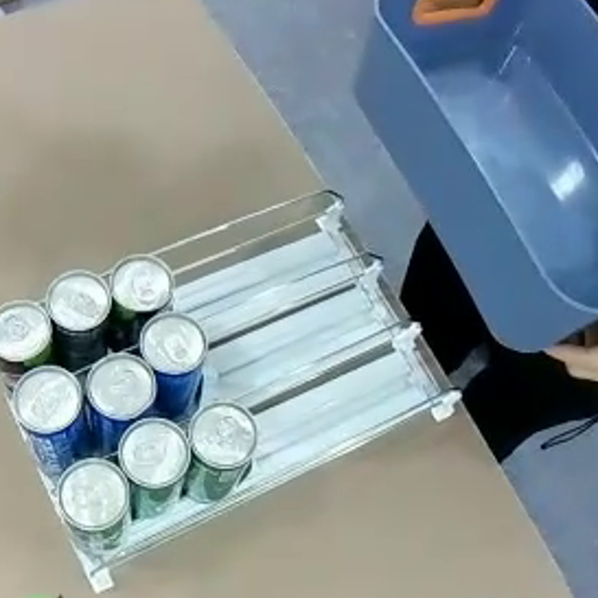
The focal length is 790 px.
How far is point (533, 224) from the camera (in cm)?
57.1
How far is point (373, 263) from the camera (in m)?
0.78
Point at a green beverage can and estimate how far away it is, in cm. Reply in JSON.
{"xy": [222, 432], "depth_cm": 57.2}
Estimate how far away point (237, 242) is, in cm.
78.7
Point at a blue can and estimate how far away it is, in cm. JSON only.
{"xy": [47, 395], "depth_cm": 55.9}
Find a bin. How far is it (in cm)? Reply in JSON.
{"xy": [548, 165], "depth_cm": 59.1}
